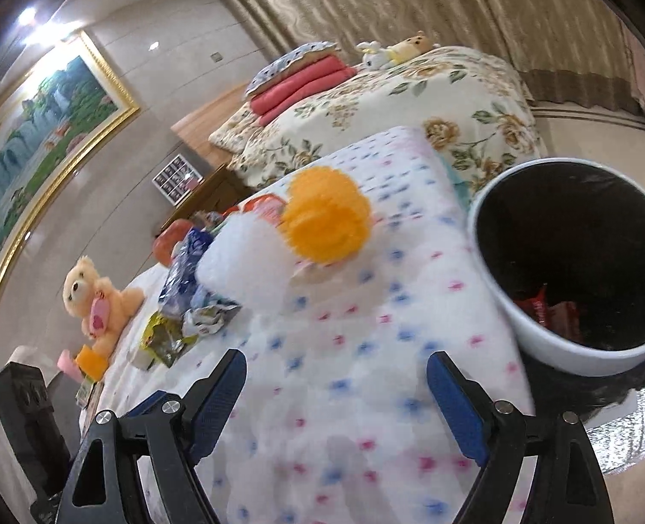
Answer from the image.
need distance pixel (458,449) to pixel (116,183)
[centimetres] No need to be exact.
185 cm
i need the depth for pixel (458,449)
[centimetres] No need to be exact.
8 cm
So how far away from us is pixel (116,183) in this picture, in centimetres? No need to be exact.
121 cm
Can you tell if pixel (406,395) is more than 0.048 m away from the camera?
Yep
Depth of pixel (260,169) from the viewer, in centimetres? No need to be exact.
132 cm
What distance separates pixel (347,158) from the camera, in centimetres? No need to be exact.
35 cm
